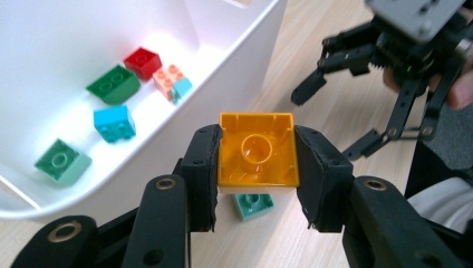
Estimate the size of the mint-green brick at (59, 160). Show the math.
Actual size ~ 3.6 cm
Endpoints: (47, 151), (80, 175)
Size in pixels = sqrt((80 - 47)**2 + (175 - 151)**2) = 41 px
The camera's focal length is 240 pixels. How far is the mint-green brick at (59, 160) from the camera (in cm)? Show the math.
Depth = focal length * actual size / size in pixels = 240 * 3.6 / 41 = 21.1 cm
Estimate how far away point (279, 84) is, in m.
0.327
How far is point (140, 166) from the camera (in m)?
0.114
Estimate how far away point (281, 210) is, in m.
0.243
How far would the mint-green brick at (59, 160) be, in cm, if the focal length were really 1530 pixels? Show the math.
Depth = focal length * actual size / size in pixels = 1530 * 3.6 / 41 = 134.3 cm
